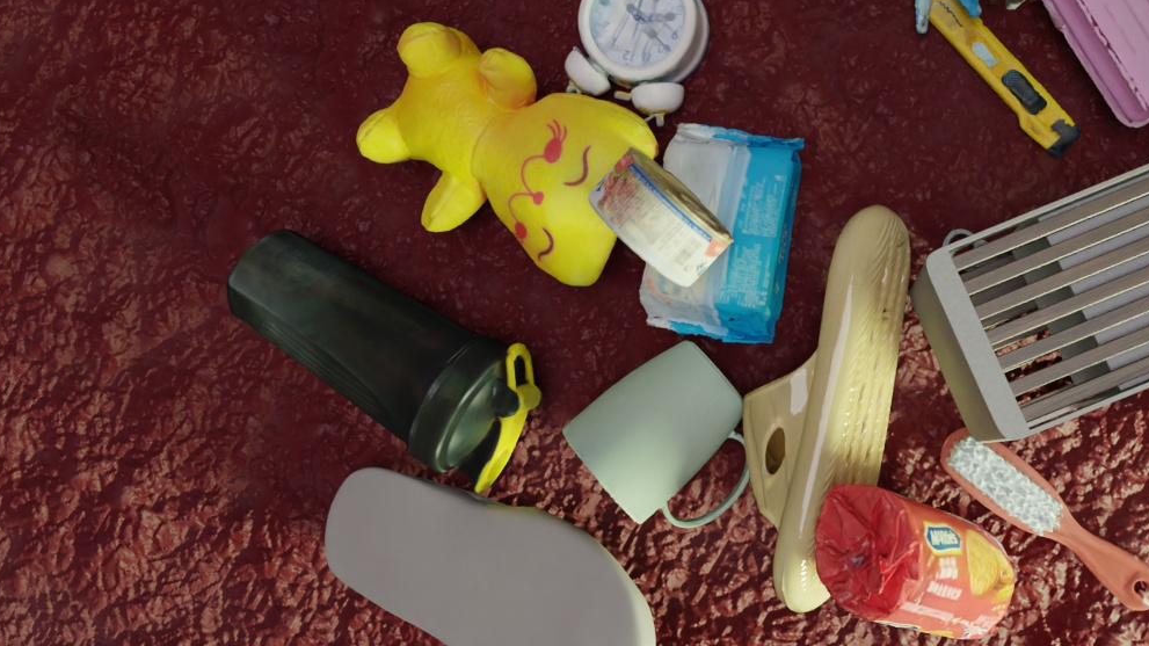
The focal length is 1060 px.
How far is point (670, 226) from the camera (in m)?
0.63
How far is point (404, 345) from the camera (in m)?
0.68
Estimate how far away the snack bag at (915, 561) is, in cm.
64.9
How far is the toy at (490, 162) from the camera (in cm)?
72.8
